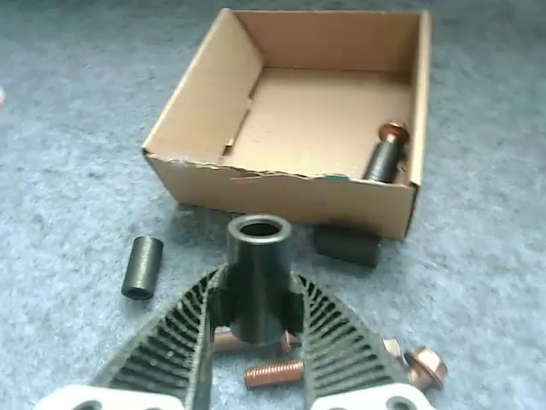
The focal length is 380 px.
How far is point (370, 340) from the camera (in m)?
0.091
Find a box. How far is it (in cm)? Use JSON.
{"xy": [281, 192], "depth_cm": 21.7}
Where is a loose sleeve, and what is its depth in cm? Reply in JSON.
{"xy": [142, 267], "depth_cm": 21.9}
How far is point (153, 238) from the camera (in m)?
0.232
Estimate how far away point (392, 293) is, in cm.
20.4
